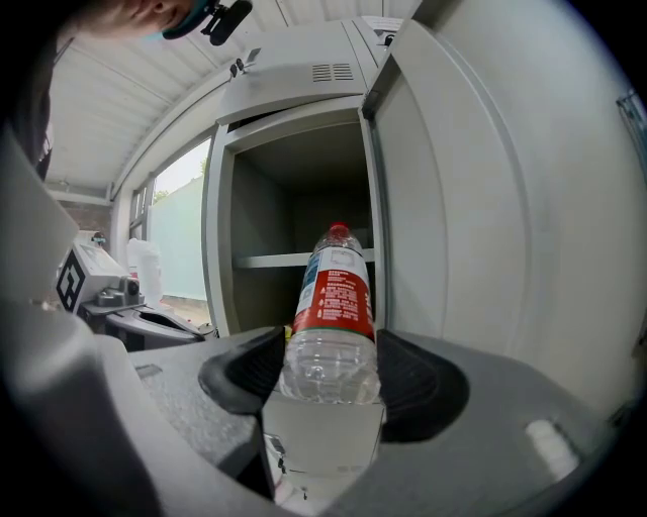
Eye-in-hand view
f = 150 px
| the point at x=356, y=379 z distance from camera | 7.0 centimetres |
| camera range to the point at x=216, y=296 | 22.8 centimetres |
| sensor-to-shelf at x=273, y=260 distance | 26.1 centimetres |
